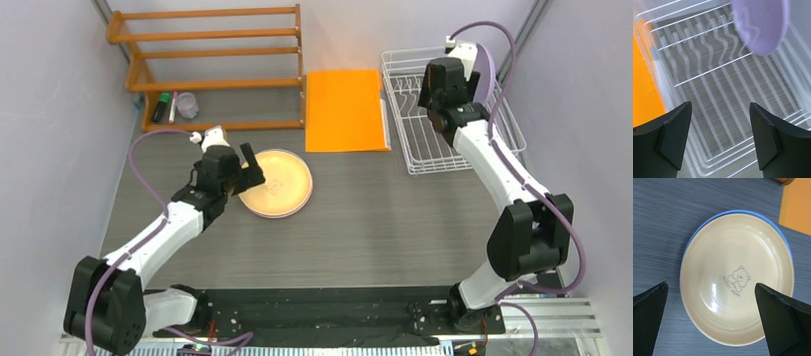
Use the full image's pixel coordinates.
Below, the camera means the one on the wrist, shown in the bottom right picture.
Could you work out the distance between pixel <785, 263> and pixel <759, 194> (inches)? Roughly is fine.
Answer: 6 inches.
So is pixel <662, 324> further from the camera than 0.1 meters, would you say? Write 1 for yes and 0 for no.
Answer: 1
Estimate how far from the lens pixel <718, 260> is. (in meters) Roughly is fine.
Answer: 0.23 meters.
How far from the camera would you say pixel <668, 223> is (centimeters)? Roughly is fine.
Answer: 23 centimeters.
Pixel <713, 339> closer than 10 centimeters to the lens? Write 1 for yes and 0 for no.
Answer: 0
